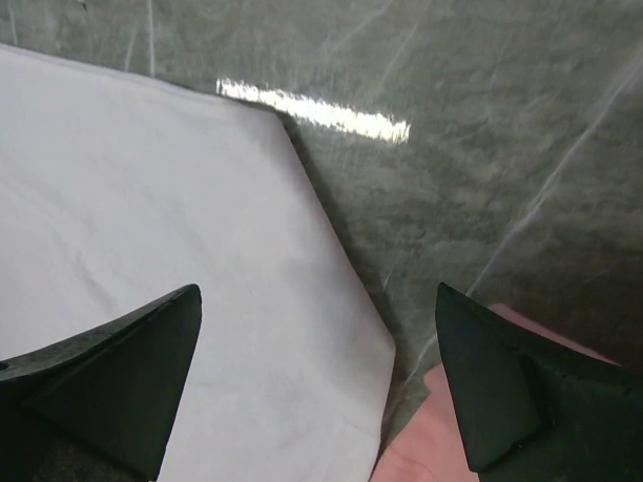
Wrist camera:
The range from the camera to the spot at pixel (250,329) is 221 mm.
The distance from the camera to the spot at pixel (52,137) minus the distance to the spot at pixel (218,78) comes out to 51 mm.
The camera is separated from the spot at pixel (291,472) by 233 mm.
The spot at pixel (557,456) appears at a camera distance of 67 mm.
Checking the spot at pixel (320,70) against the spot at pixel (126,222), the farther from the camera turns out to be the spot at pixel (126,222).
The distance from the spot at pixel (218,78) to the spot at pixel (52,137) is 123 mm.
The spot at pixel (126,222) lies at a distance from the spot at pixel (291,472) of about 171 mm.
